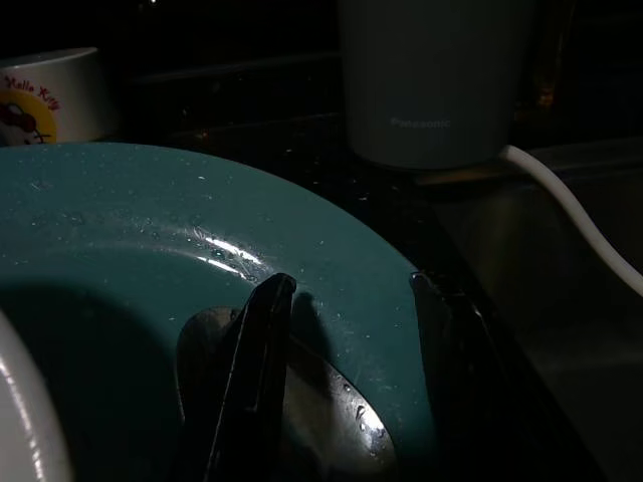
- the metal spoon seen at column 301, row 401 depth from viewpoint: 11.1 centimetres
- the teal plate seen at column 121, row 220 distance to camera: 14.9 centimetres
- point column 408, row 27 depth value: 22.1 centimetres
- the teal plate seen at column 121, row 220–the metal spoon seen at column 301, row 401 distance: 9.4 centimetres
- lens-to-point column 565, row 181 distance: 30.1 centimetres
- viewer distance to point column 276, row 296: 9.8 centimetres
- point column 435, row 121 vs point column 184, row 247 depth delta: 9.7 centimetres
